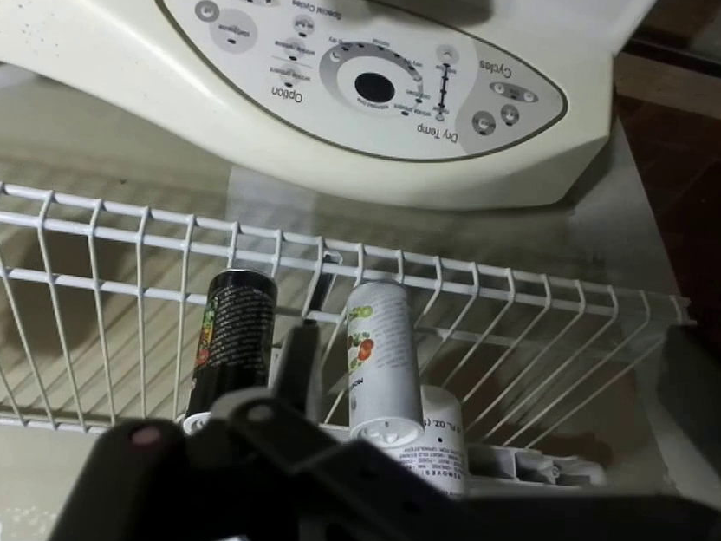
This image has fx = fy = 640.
(1) Give an estimate of the distance between the spot at x=148, y=367 and the dark can at x=233, y=335.
Solution: The segment joining the spot at x=148, y=367 and the dark can at x=233, y=335 has a length of 14 inches.
(2) how much deeper in the frame is the spot at x=399, y=179 than the dark can at x=233, y=335
Solution: Relative to the dark can at x=233, y=335, the spot at x=399, y=179 is further back by 7 inches.
(3) I'd like to know the distance between the similar grey can at x=384, y=361 and the spot at x=399, y=179.
Solution: The estimated distance from the spot at x=399, y=179 to the similar grey can at x=384, y=361 is 9 inches.
(4) Find out if the similar grey can at x=384, y=361 is farther than 30 inches from the camera
Reply YES or NO.
Solution: NO
(5) checking depth order, the spot at x=452, y=205 or the spot at x=148, y=367 nearer the camera?
Solution: Of the spot at x=148, y=367 and the spot at x=452, y=205, the one nearer the lens is the spot at x=452, y=205.
(6) please estimate depth for the spot at x=165, y=90
Solution: The depth of the spot at x=165, y=90 is 20 inches.
(7) Can you tell me whether the spot at x=159, y=343 or the spot at x=471, y=187 is closer to the camera?
Solution: Depth-wise, of the spot at x=159, y=343 and the spot at x=471, y=187, the nearer is the spot at x=471, y=187.
